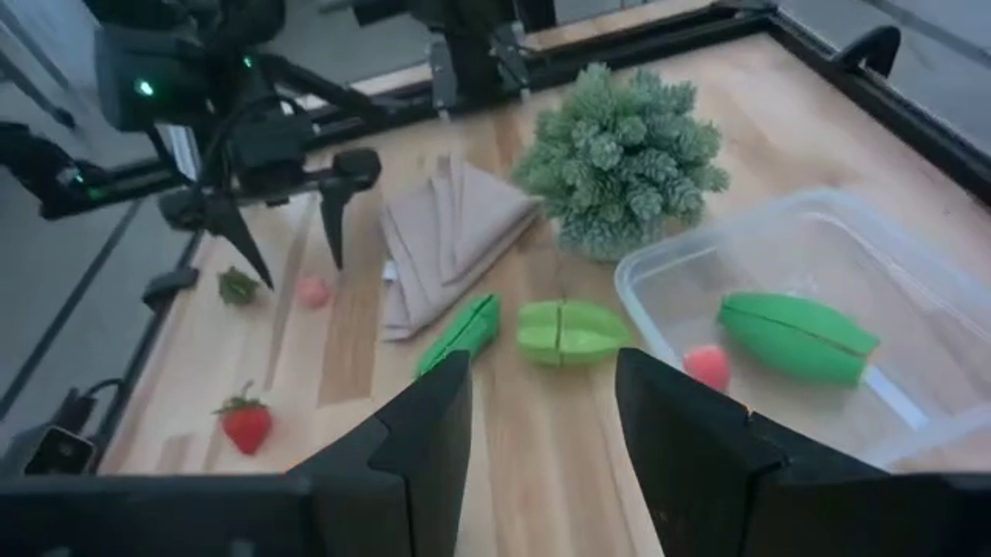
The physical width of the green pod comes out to 45 mm.
